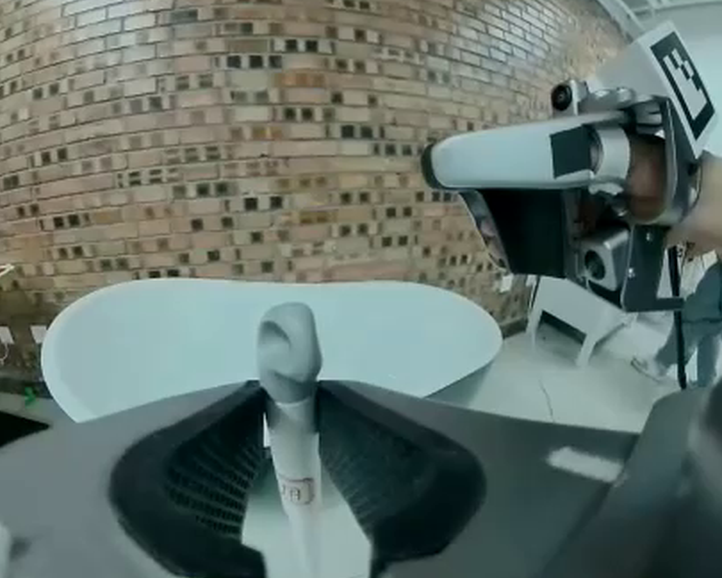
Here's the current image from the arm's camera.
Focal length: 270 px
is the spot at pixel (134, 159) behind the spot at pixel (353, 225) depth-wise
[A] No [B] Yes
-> [A]
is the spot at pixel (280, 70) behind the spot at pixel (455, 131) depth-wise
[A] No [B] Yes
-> [A]
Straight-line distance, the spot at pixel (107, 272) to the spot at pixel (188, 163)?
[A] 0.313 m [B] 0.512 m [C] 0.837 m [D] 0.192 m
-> [B]
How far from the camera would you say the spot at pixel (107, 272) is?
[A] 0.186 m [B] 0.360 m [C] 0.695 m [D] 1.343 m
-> [C]
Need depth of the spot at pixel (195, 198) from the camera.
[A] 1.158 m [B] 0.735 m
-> [B]
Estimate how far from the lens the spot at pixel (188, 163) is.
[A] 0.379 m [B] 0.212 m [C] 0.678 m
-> [C]
